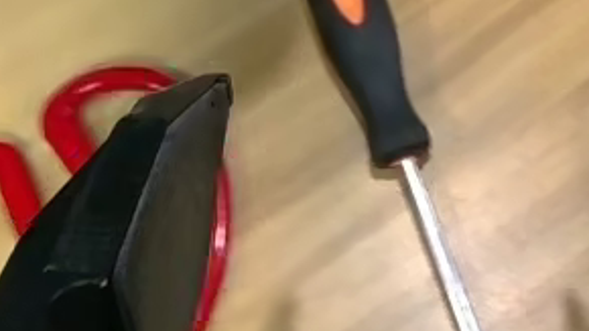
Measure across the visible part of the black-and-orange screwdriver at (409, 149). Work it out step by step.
Physical size ≈ 1.7 cm
Edges: (374, 161), (430, 143)
Apparent size = √((430 − 374)² + (161 − 143)²) = 59 px
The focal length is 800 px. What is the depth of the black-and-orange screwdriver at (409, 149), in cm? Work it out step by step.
Depth = focal length × physical size ÷ apparent size = 800 × 1.7 ÷ 59 = 23.1 cm
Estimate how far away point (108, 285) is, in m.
0.078
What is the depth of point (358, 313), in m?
0.215
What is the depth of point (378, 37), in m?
0.232
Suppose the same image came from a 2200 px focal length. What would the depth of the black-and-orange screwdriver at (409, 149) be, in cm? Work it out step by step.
Depth = focal length × physical size ÷ apparent size = 2200 × 1.7 ÷ 59 = 63.4 cm
